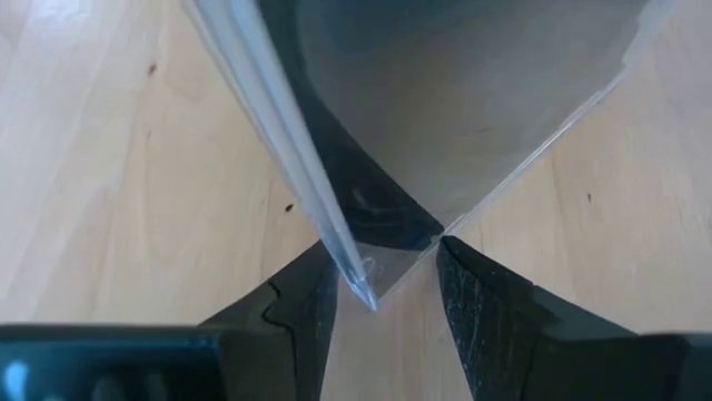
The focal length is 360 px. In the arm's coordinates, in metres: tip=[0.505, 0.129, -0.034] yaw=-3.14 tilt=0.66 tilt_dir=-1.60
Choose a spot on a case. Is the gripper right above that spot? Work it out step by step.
Case: pixel (373, 273)
Going straight down, the gripper lands at: (388, 262)
Error right in the image ≈ -0.005 m
Error up in the image ≈ -0.004 m
Image right, in the arm's axes = (cos(yaw), sin(yaw)) = (cos(-3.14), sin(-3.14)) = (-1.000, -0.002)
Image up, in the arm's axes = (-sin(yaw), cos(yaw)) = (0.002, -1.000)
Move = error right × image right + error up × image up = -0.005 × (-1.000, -0.002) + (-0.004) × (0.002, -1.000) = (0.005, 0.004) m
New position = tip + move = (0.505, 0.129) + (0.005, 0.004) = (0.510, 0.133) m
Distance to move = √(0.005² + 0.004²) = 0.006 m
Lined up (within 0.02 m)? 0.006 < 0.02, so yes
